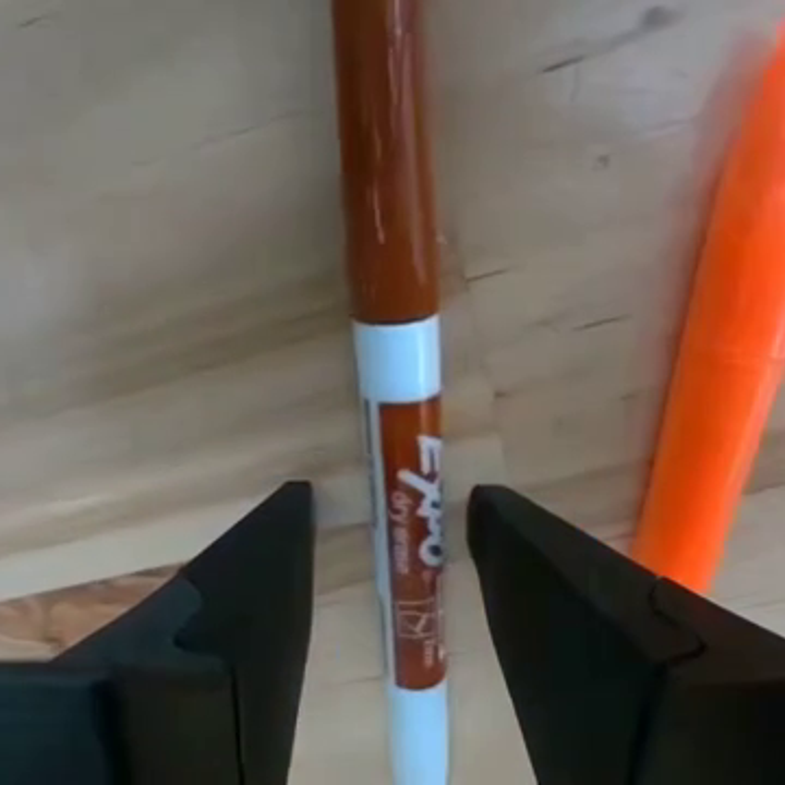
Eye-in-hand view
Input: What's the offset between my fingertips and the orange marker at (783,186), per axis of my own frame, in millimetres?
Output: 47 millimetres to the right, 50 millimetres up, 2 millimetres back.
